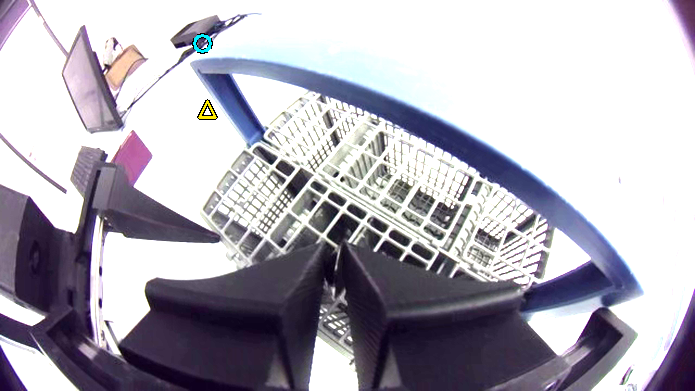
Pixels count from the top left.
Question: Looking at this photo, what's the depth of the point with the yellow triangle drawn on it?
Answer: 436mm

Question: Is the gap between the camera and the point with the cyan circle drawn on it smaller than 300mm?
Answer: No

